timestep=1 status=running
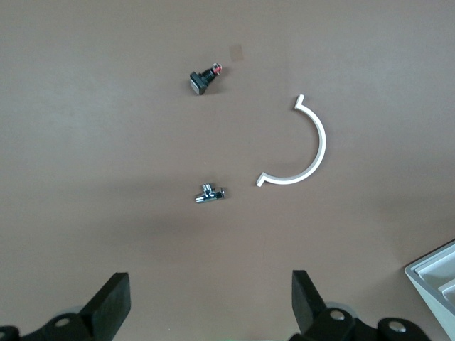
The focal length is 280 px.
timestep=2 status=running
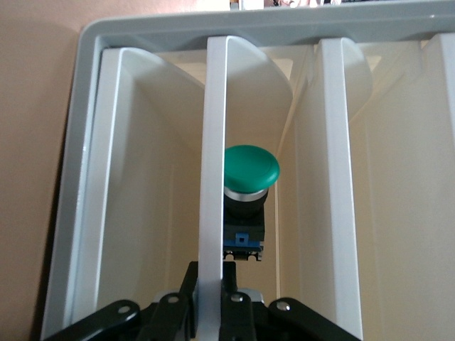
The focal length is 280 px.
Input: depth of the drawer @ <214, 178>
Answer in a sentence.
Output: From where the picture was taken, the drawer @ <214, 178> is about 15.0 cm away.
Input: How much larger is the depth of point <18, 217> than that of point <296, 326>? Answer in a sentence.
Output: Along the viewing axis, point <18, 217> lies beyond point <296, 326> by 3.0 cm.
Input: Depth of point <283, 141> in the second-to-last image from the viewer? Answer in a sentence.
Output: By my estimate, point <283, 141> in the second-to-last image is 55.2 cm from the camera.
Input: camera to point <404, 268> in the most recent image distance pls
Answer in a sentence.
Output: Point <404, 268> in the most recent image appears at a camera distance of 19.2 cm.
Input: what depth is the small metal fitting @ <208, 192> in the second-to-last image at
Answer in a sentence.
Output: The small metal fitting @ <208, 192> in the second-to-last image sits 56.9 cm from the camera.
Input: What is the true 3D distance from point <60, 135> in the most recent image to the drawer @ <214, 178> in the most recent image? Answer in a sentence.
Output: The vector from point <60, 135> in the most recent image to the drawer @ <214, 178> in the most recent image has a length of 9.0 cm.
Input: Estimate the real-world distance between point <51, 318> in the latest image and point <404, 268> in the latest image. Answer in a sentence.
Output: distance from point <51, 318> in the latest image to point <404, 268> in the latest image is roughly 22.0 cm
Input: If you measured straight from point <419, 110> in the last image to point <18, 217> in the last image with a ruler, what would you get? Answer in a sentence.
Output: The straight-line distance between point <419, 110> in the last image and point <18, 217> in the last image is 23.3 cm.
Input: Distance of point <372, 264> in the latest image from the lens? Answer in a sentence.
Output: Point <372, 264> in the latest image appears at a camera distance of 22.9 cm.
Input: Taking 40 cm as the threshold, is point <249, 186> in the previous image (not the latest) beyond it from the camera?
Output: Yes
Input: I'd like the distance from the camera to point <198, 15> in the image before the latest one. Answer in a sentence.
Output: Relative to the camera, point <198, 15> in the image before the latest one sits at a depth of 52.1 cm.
